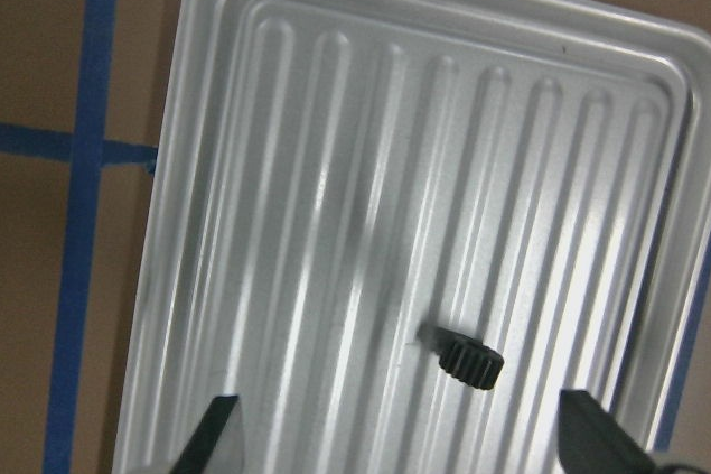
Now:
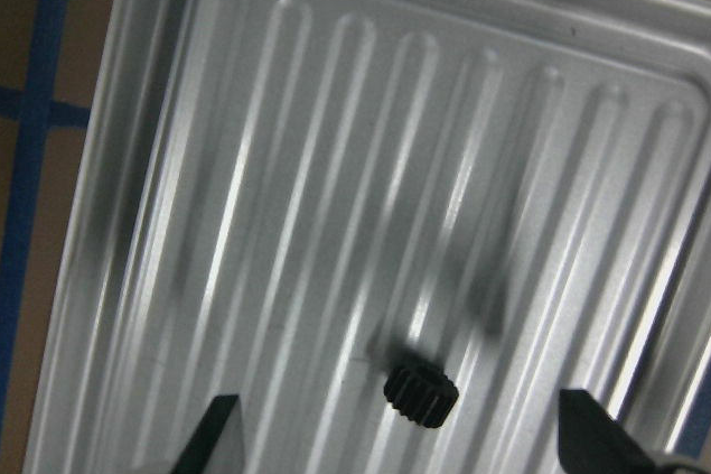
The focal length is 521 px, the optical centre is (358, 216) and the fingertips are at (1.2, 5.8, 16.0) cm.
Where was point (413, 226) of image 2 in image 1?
[449, 223]
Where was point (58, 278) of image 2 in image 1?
[134, 307]
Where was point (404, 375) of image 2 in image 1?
[459, 348]
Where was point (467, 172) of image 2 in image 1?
[490, 172]
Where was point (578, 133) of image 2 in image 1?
[575, 132]
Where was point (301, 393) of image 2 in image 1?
[363, 381]
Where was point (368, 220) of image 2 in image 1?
[410, 221]
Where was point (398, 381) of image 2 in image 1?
[453, 354]
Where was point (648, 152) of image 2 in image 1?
[629, 143]
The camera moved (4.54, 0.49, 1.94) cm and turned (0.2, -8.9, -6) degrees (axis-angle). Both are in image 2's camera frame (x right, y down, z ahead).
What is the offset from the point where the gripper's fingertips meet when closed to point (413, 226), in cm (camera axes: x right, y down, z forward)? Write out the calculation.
Match in image 1: (449, 223)
Lens distortion: small
Corrected for the turn = (449, 223) rotated by (-0.2, 8.9, 6) degrees = (534, 239)
Disparity in x = 534 - 413 = 121 px
Pixels from centre = 534 - 358 = 176 px
Depth = (focal length × move right - pixels from centre × move ahead) / disparity = (521 × 4.54 - 176 × 1.94) / 121 = (2365.34 - 341.44) / 121 = 2023.9 / 121 = 16.7 cm
Right of the camera = (x - centre x) × depth / focal length = (413 - 358) × 16.7 / 521 = 1.8 cm
Down from the camera = (y - centre y) × depth / focal length = (226 - 216) × 16.7 / 521 = 0.3 cm
From the fingertips = (right, down, depth) - fingertips = (1.8, 0.3, 16.7) - (1.2, 5.8, 16.0) = (0.6, -5.5, 0.7) cm
If I closed now, would that point be between the fingertips? no
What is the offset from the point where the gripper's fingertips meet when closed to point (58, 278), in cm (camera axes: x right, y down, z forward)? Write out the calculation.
Match in image 1: (134, 307)
Lens distortion: small
Corrected for the turn = (134, 307) rotated by (-0.2, 8.9, 6) degrees = (217, 285)
Disparity in x = 217 - 58 = 159 px
Pixels from centre = 217 - 358 = -141 px
Depth = (focal length × move right - pixels from centre × move ahead) / disparity = (521 × 4.54 - (-141) × 1.94) / 159 = (2365.34 - (-273.54)) / 159 = 2638.88 / 159 = 16.6 cm
Right of the camera = (x - centre x) × depth / focal length = (58 - 358) × 16.6 / 521 = -9.6 cm
Down from the camera = (y - centre y) × depth / focal length = (278 - 216) × 16.6 / 521 = 2.0 cm
From the fingertips = (right, down, depth) - fingertips = (-9.6, 2.0, 16.6) - (1.2, 5.8, 16.0) = (-10.8, -3.8, 0.6) cm
If I closed now, would that point be between the fingertips? no
